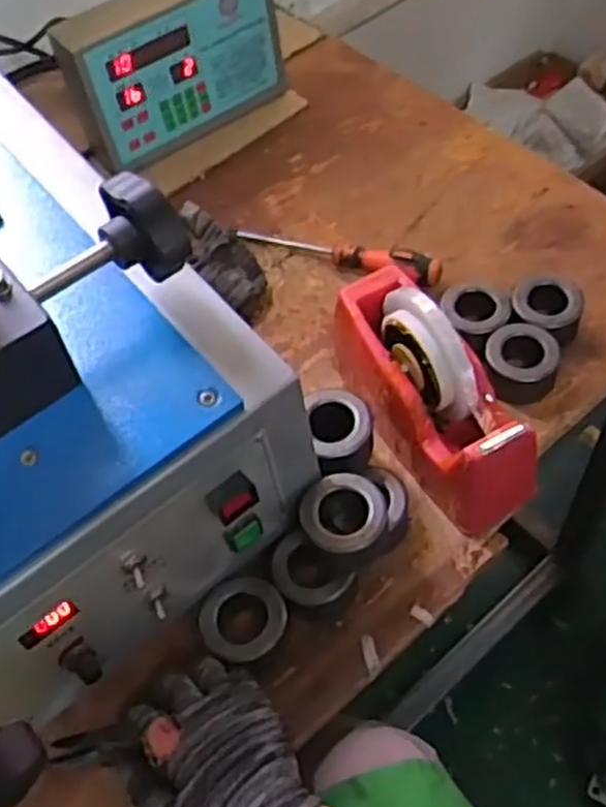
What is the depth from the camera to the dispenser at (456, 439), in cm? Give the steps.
Edge pixels: (346, 284), (517, 510)
Actual size parallel to the image plane ≈ 21.9 cm
Apparent size = √((517 − 346)² + (510 − 284)²) = 283 px
Focal length ≈ 810 px
Depth = focal length × actual size ÷ apparent size = 810 × 21.9 ÷ 283 = 62.7 cm
